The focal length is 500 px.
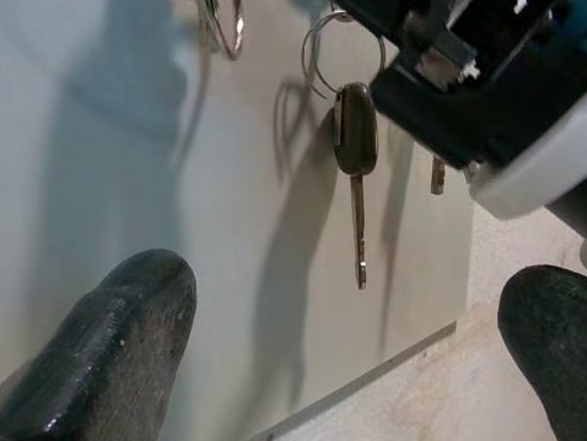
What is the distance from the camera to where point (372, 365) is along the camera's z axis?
0.258m

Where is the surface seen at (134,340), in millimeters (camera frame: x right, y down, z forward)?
(-22, 17, 71)

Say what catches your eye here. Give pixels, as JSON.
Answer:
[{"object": "ring", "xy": [306, 52]}]

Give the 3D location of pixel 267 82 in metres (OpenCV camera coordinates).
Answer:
(-0.009, -0.048, 0.176)

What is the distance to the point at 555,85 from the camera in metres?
0.091

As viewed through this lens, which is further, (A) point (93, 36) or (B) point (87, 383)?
(A) point (93, 36)

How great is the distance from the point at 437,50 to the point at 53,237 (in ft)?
0.345

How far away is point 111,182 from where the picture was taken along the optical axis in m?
0.143

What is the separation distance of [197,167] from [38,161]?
0.153 ft

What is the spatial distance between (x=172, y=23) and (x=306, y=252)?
0.319 ft

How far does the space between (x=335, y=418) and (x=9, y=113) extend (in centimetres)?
19.7

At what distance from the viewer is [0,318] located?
0.419ft

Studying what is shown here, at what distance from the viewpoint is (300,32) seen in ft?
0.597

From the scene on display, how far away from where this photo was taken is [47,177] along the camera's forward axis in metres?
0.131

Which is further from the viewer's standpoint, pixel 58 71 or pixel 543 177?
pixel 58 71

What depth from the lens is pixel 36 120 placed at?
0.127 m

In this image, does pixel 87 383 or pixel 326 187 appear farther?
pixel 326 187

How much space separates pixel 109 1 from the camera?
135mm
